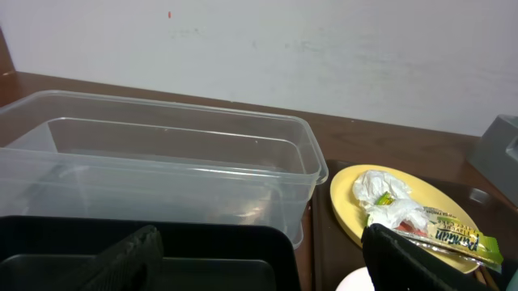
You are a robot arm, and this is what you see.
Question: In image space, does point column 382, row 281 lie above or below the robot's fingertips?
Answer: Below

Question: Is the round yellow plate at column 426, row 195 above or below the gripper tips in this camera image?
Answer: Above

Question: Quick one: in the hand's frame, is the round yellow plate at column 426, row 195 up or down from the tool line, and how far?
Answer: 162 millimeters down

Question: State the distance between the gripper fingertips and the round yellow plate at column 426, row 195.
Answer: Approximately 381 millimeters

